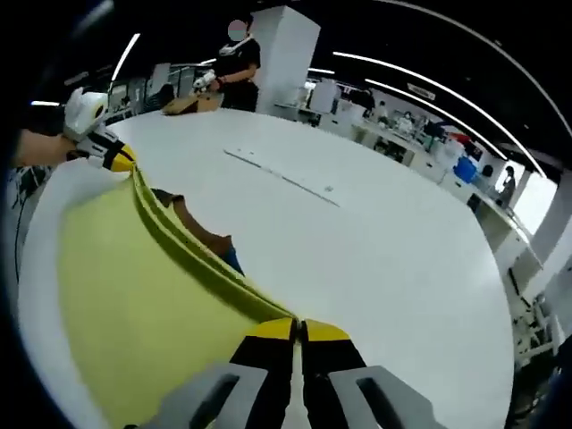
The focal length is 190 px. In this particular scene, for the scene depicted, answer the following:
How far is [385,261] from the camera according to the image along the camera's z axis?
21.6cm

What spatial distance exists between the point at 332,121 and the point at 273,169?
6.530ft

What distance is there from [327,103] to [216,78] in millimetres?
1463

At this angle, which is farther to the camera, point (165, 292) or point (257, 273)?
point (257, 273)

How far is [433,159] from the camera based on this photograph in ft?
5.16

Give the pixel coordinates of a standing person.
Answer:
(234, 67)

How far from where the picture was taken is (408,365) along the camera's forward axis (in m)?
0.12

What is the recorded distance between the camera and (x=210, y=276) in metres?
0.14

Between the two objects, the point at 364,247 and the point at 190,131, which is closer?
the point at 364,247

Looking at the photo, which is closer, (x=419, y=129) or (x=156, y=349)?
(x=156, y=349)

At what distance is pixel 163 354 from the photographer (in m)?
0.09

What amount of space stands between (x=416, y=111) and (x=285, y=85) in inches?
179.06

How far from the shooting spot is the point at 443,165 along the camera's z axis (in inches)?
59.99

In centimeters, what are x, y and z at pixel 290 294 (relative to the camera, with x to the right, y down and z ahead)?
(-0.3, 5.7, 16.1)

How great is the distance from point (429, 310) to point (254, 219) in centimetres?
24.1

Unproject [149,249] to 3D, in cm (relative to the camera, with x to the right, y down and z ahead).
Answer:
(-14.2, 1.9, 14.6)

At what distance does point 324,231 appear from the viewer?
0.24 metres

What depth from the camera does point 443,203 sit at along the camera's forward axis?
0.47m
